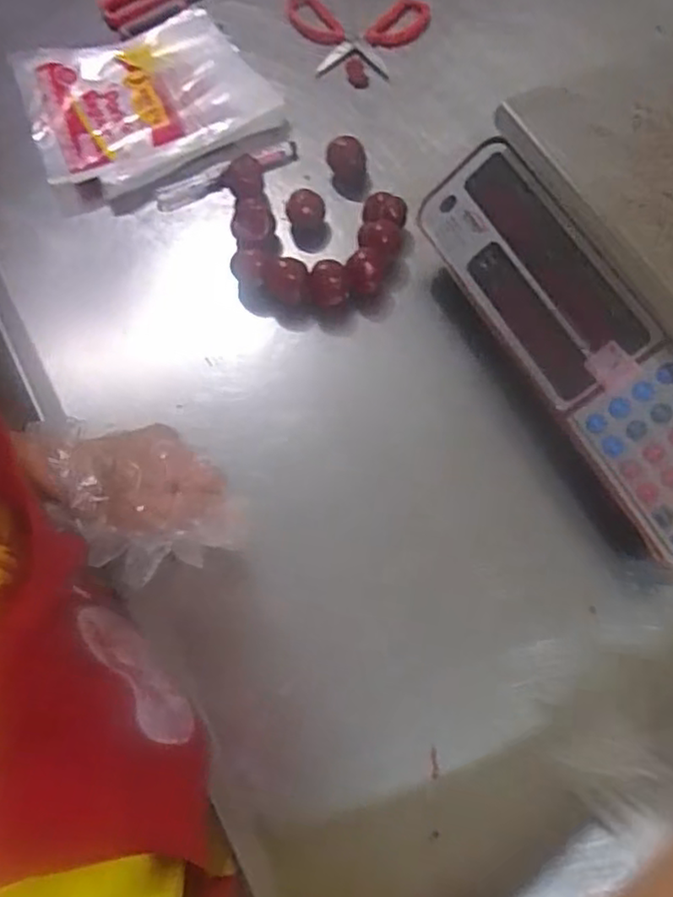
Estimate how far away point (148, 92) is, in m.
0.62
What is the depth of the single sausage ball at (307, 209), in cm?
58.3
